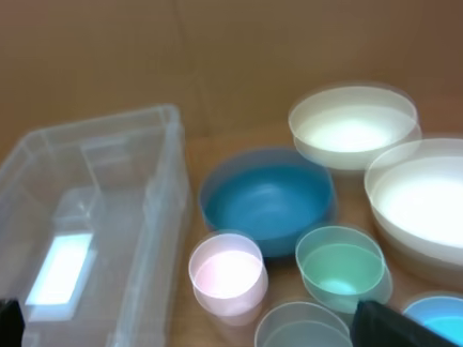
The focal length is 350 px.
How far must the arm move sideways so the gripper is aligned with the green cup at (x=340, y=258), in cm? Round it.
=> 16 centimeters right
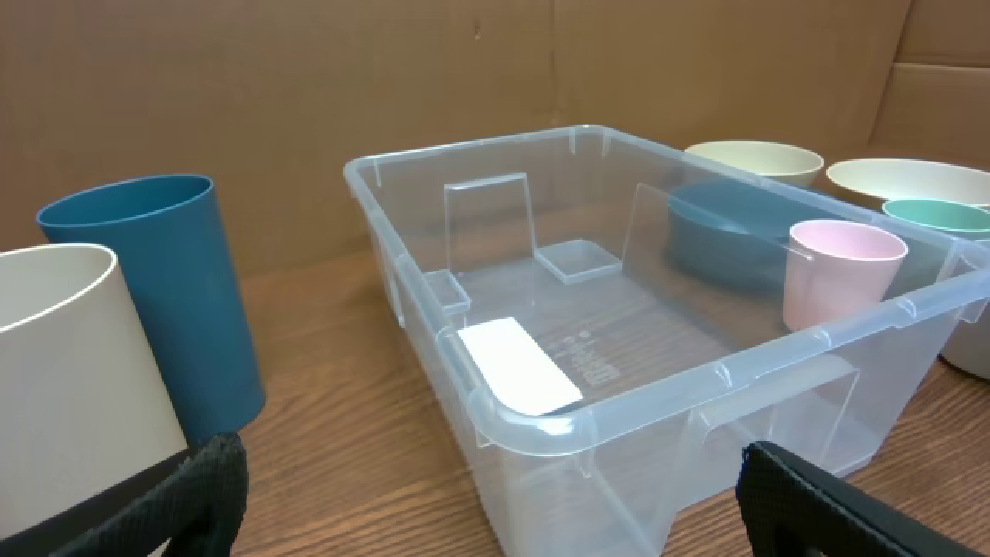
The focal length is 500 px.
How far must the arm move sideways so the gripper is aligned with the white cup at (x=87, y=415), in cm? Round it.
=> 17 centimeters left
